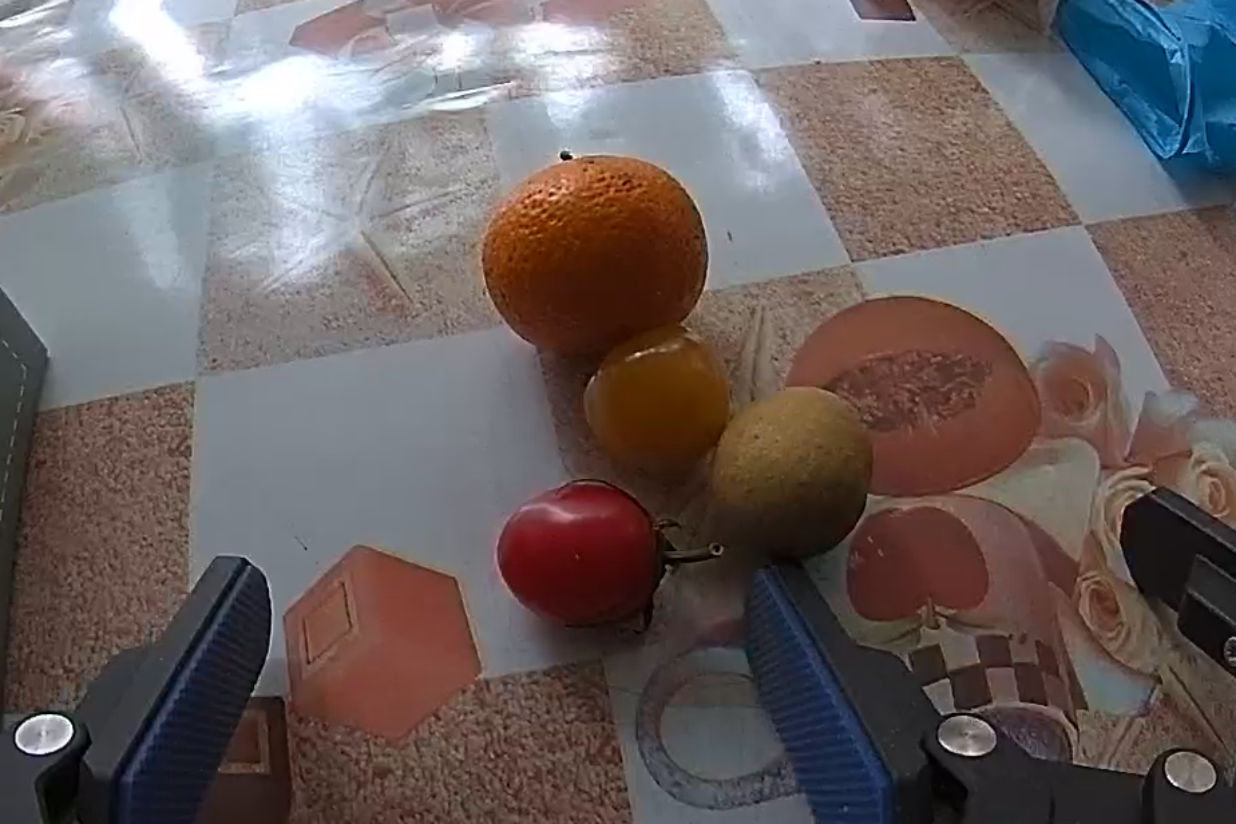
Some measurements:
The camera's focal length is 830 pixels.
- If you crop this photo from the top edge downward, is the brown-green fruit located at [789, 467] the last of the two to be cut away, compared with the orange located at [597, 244]?
= yes
- If the picture were mirrored top-to-bottom, would the orange located at [597, 244] then sit nearer the top edge than the red tomato located at [581, 546]?
= no
- If every pixel's x is replaced by image width minus x, does the brown-green fruit located at [789, 467] then sit to the left or right of the orange located at [597, 244]?
= left
- If the brown-green fruit located at [789, 467] is pushed straight away from the red tomato located at [581, 546], which way does the brown-green fruit located at [789, 467] slide in the image, left or right?
= right
